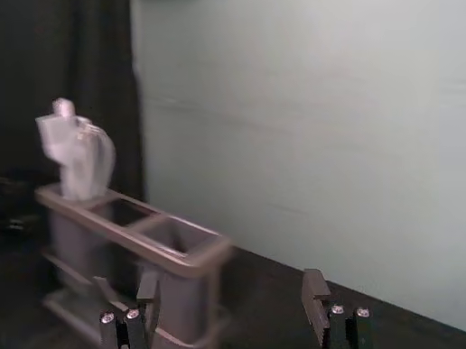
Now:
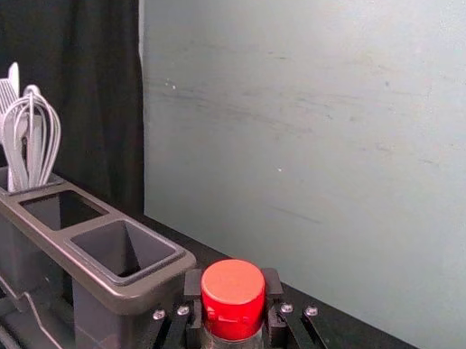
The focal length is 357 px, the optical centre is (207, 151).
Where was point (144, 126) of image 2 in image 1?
[143, 136]
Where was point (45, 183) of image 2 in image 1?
[98, 193]
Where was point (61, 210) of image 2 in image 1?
[114, 213]
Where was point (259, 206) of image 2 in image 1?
[254, 203]
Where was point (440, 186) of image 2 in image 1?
[407, 176]
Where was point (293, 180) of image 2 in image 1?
[283, 178]
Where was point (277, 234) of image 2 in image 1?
[271, 226]
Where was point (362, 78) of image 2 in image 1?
[338, 87]
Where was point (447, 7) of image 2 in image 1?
[403, 28]
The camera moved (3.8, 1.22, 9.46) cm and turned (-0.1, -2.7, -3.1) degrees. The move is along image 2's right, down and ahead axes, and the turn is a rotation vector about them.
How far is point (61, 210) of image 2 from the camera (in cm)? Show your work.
In image 1: (114, 213)
Lens distortion: small
With the camera's turn undone = (114, 213) rotated by (0.1, 2.7, 3.1) degrees = (129, 207)
Disparity in x = 129 - 61 = 68 px
Pixels from centre = 129 - 207 = -78 px
Depth = (focal length * move right - pixels from centre * move ahead) / disparity = (357 * 3.8 - (-78) * 9.46) / 68 = (1356.6 - (-737.88)) / 68 = 2094.48 / 68 = 30.8 cm
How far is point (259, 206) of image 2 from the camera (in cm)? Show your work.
In image 1: (254, 203)
Lens distortion: small
With the camera's turn undone = (254, 203) rotated by (0.1, 2.7, 3.1) degrees = (268, 206)
Disparity in x = 268 - 259 = 9 px, too small to triangulate
Depth: about 84.2 cm
